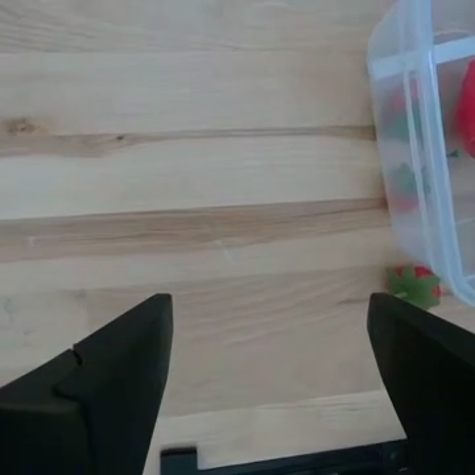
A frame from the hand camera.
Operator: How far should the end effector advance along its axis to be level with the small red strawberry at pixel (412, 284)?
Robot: 15.3 centimetres
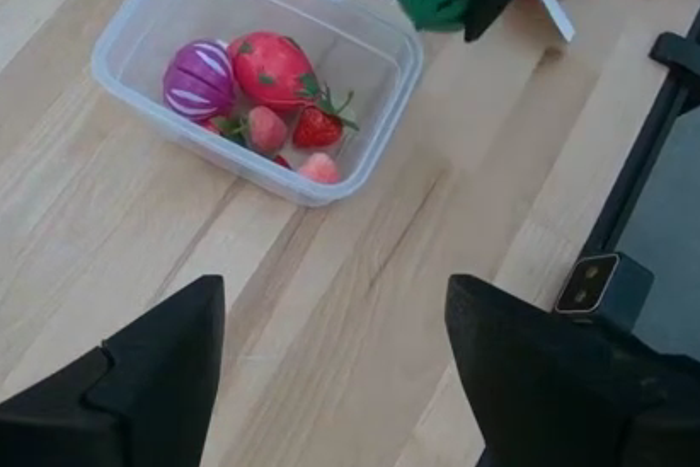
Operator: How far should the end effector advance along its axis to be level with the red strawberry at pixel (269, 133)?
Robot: 26.8 centimetres
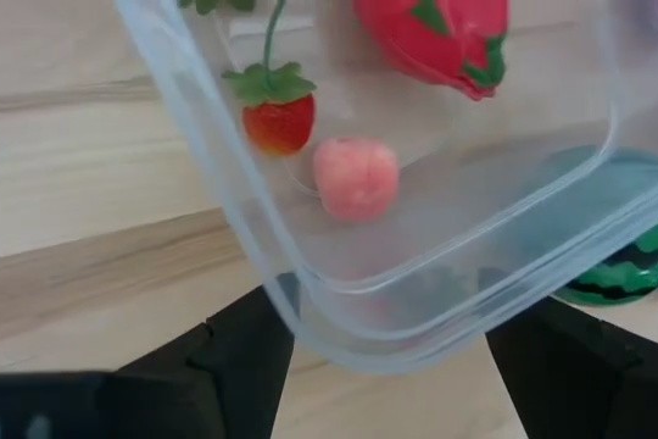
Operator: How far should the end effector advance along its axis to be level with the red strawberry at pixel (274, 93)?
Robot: 3.6 centimetres
